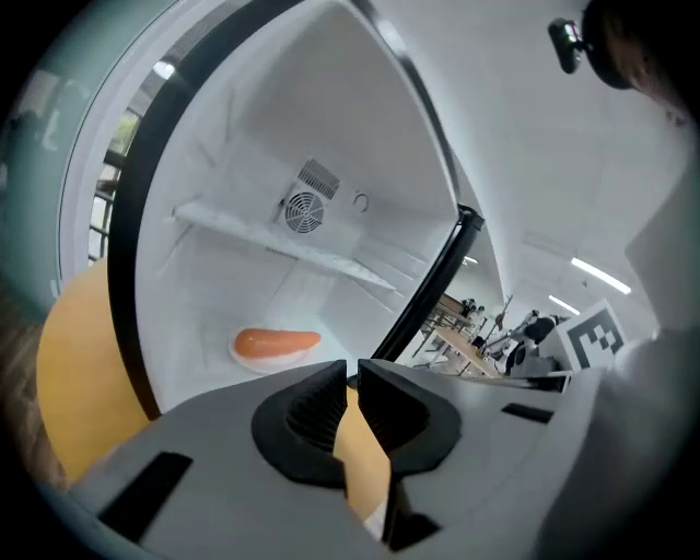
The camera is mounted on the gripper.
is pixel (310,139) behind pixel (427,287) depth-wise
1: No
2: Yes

1

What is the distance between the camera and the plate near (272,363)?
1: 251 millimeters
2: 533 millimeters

1

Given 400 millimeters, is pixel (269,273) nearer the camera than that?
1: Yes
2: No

1

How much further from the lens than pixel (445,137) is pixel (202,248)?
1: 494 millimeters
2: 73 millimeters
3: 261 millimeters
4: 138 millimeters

2

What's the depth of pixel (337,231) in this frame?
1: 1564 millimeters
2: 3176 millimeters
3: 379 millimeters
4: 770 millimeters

3

